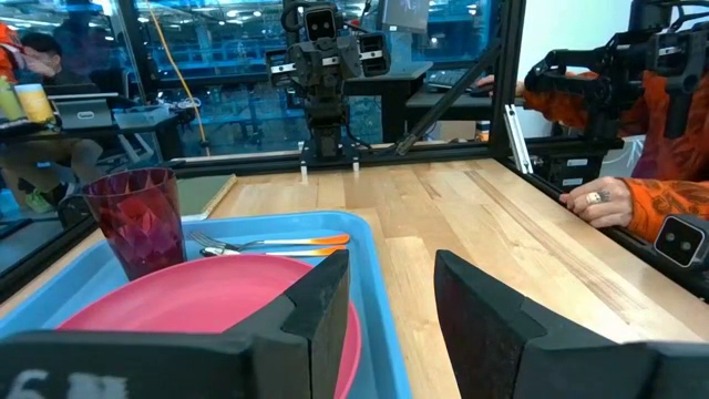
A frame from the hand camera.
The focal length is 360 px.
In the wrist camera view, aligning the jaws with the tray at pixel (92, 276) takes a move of 318mm to the left and 165mm down.
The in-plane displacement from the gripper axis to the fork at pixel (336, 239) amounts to 39mm to the left and 150mm down.
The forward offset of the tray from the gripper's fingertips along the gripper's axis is 259mm.
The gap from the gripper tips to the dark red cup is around 353mm.
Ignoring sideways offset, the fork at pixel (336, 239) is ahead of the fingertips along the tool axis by 326mm.
